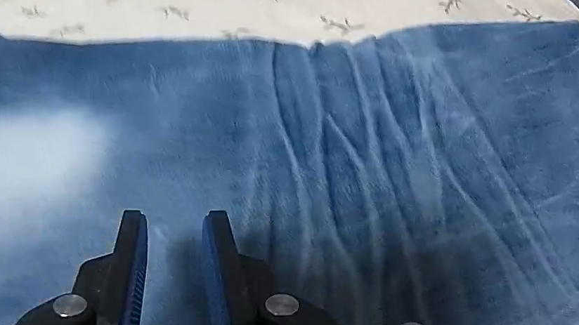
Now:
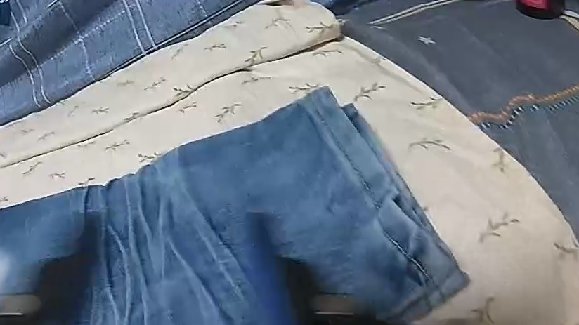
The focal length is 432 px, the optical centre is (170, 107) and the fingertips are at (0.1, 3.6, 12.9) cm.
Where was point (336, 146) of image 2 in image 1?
out of view
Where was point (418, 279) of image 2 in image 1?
out of view
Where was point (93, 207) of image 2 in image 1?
[290, 77]
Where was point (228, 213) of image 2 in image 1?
[513, 143]
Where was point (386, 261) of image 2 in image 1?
out of view
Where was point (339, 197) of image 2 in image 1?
out of view
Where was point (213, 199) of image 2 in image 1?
[492, 112]
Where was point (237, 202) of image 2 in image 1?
[519, 126]
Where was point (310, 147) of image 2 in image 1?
out of view
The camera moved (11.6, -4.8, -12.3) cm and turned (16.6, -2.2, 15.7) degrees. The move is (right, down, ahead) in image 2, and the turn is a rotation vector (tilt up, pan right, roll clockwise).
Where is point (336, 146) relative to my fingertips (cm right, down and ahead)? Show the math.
Match in image 1: out of view, so can't triangulate
Estimated depth ≈ 24.3 cm
Right of the camera ≈ 9.9 cm
Down from the camera ≈ 2.3 cm
Offset = (right, down, depth) − fingertips = (9.9, 2.3, 24.3) − (0.1, 3.6, 12.9) = (9.8, -1.3, 11.4) cm
Would closing now pinch that exact spot? no
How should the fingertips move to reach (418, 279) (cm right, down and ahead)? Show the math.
Match in image 1: out of view, so can't triangulate
Estimated depth ≈ 15.6 cm
Right of the camera ≈ 10.9 cm
Down from the camera ≈ 7.6 cm
Offset = (right, down, depth) − fingertips = (10.9, 7.6, 15.6) − (0.1, 3.6, 12.9) = (10.8, 4.0, 2.7) cm
Would closing now pinch that exact spot? no
